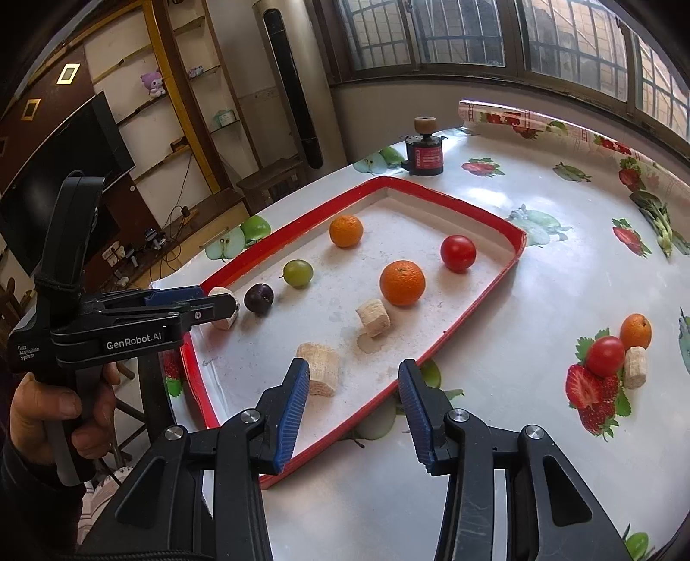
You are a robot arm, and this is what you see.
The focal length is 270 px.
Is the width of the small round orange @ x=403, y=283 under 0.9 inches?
no

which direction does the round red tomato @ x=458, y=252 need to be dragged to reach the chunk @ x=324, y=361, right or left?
left

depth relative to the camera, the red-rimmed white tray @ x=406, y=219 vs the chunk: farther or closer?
farther

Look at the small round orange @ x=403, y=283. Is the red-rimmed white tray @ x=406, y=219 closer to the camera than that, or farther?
farther

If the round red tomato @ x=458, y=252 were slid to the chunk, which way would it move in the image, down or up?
down

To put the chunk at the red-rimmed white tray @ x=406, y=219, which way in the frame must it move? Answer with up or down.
up

